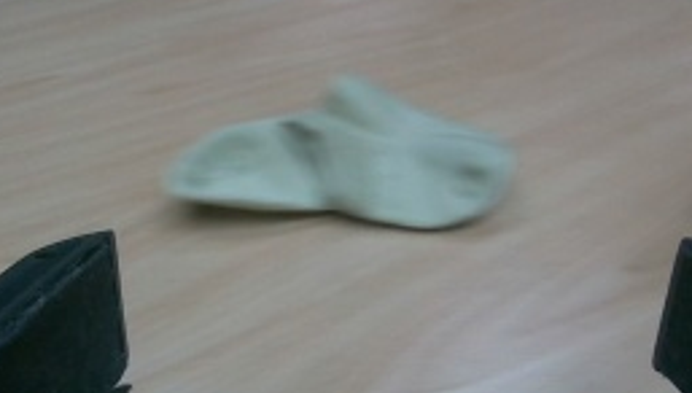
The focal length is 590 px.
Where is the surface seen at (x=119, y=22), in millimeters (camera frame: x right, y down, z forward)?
(-156, -119, 408)

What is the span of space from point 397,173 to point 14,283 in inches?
7.21

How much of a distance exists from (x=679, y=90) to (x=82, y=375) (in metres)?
0.303

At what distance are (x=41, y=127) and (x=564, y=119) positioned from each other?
25.4cm

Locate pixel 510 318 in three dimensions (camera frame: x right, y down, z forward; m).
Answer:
(0.051, 0.038, 0.180)

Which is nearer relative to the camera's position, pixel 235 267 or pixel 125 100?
pixel 235 267

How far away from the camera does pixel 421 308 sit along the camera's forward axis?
7.27 inches

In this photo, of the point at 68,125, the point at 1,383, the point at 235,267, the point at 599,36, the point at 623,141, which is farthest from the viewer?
the point at 599,36

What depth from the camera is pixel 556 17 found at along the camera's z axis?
0.376 meters

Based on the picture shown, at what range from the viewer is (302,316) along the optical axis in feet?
0.603

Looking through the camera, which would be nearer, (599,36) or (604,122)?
(604,122)

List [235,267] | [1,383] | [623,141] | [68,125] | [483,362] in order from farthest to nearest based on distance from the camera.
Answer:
[68,125] → [623,141] → [235,267] → [483,362] → [1,383]

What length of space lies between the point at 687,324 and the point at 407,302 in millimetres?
106

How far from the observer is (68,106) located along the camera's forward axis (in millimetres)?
309

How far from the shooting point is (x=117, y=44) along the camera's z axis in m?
0.378

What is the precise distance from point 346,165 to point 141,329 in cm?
10.0

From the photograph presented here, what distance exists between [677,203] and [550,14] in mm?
196

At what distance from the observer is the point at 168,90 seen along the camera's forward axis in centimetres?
31.9

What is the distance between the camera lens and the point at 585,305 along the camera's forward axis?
183 mm

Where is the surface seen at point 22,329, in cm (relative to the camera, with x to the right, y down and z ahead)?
(-3.7, 1.5, 6.5)

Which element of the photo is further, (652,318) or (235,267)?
(235,267)

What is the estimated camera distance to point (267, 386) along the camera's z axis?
0.163 metres

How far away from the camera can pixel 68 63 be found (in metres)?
0.356
